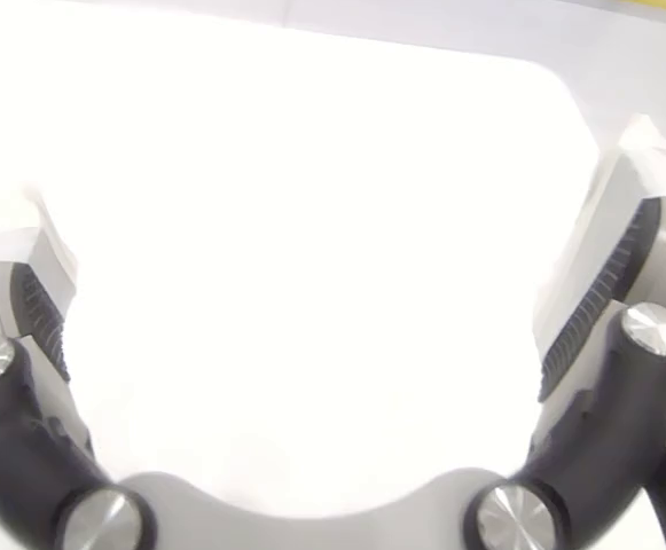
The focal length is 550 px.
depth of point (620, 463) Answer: The depth is 7.2 cm.
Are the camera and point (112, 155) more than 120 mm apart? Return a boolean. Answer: True
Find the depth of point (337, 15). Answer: The camera is 151.4 cm from point (337, 15).
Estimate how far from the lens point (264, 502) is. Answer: Looks like 20.7 cm.
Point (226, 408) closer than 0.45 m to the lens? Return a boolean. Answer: True
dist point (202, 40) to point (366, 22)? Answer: The distance is about 130.9 cm.
